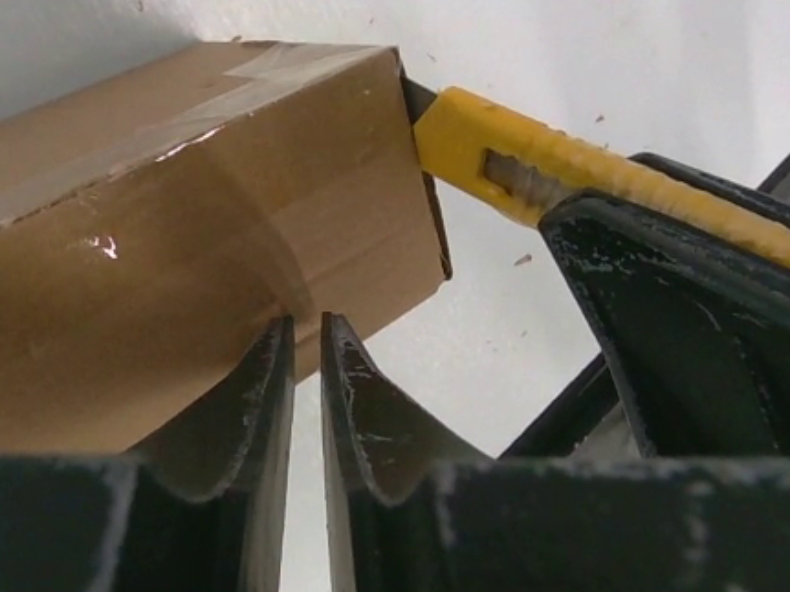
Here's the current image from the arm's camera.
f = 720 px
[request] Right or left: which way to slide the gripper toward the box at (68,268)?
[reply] Left.
